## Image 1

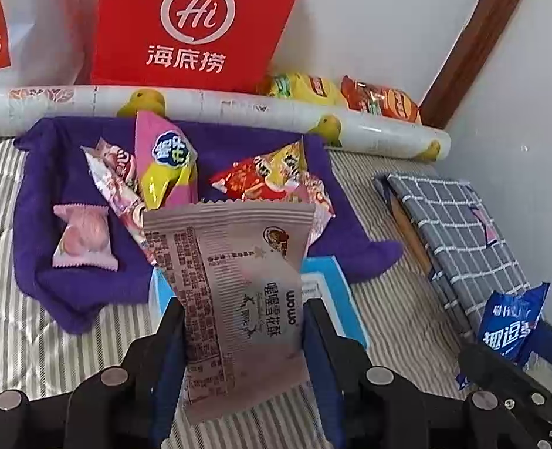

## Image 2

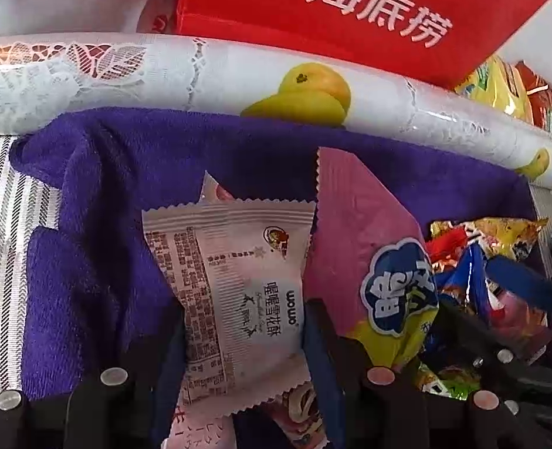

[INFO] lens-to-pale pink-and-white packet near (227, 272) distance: 106 mm
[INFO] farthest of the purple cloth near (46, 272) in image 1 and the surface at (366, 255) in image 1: the surface at (366, 255) in image 1
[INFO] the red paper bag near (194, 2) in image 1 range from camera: 334 mm
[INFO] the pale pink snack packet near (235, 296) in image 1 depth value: 104 mm
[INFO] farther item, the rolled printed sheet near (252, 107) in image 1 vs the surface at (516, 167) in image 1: the surface at (516, 167) in image 1
